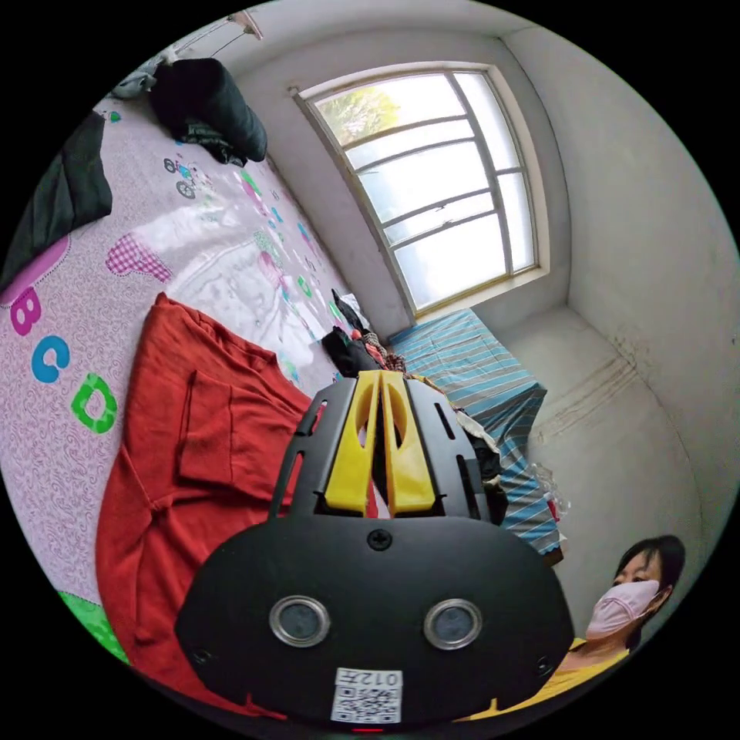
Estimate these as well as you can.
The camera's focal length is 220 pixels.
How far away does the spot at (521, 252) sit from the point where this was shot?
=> It's 2.35m away.
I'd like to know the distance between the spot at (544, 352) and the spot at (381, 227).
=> 2.66m or so.
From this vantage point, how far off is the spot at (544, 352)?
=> I'd say 2.42m.
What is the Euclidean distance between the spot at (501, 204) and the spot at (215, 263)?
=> Best guess: 3.07m.
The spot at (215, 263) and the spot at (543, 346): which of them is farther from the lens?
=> The spot at (543, 346) is the more distant one.
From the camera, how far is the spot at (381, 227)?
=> The depth is 1.99m.
